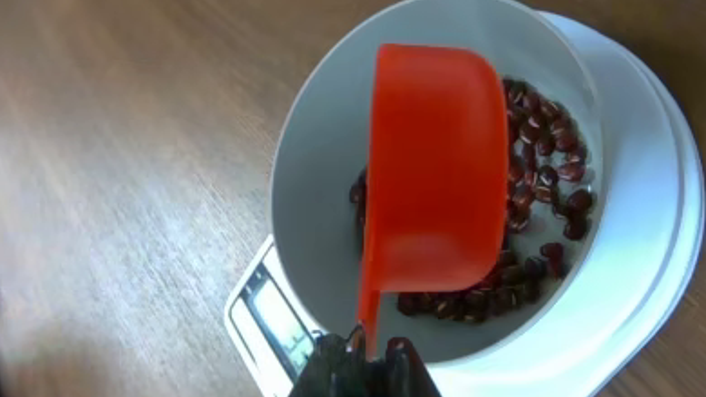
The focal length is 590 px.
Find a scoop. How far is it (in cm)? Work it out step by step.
Position in the image: (438, 140)
Edges: (367, 198), (504, 207)
Apparent span = √((504 - 367)² + (207 - 198)²) = 137 px
Actual span ≈ 2.8 cm
Distance from the camera = focal length · actual span / apparent span = 590 · 2.8 / 137 = 12.1 cm
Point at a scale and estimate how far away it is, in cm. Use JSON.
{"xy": [656, 194], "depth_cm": 18.8}
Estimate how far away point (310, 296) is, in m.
0.20
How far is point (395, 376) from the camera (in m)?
0.08
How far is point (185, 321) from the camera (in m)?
0.35
